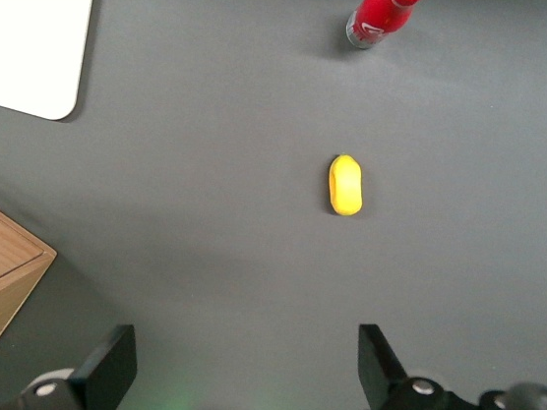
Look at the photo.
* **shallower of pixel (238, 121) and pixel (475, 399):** pixel (238, 121)
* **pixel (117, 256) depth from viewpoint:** 57.7 cm
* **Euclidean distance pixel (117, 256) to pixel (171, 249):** 8.5 cm
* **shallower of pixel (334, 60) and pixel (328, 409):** pixel (334, 60)
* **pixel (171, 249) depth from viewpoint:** 57.6 cm
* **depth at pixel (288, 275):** 58.9 cm
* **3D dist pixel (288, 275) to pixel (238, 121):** 24.5 cm
